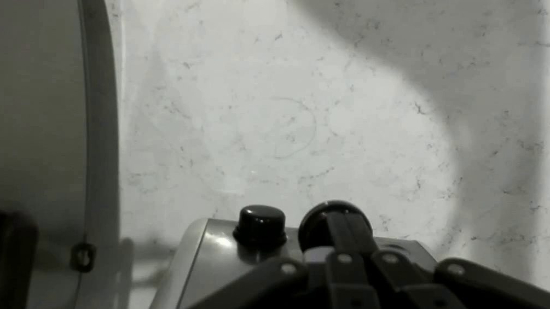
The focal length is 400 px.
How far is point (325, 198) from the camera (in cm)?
26.7
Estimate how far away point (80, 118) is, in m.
0.196
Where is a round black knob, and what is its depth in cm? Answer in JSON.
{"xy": [260, 234], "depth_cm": 21.0}
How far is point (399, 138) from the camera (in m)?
0.258
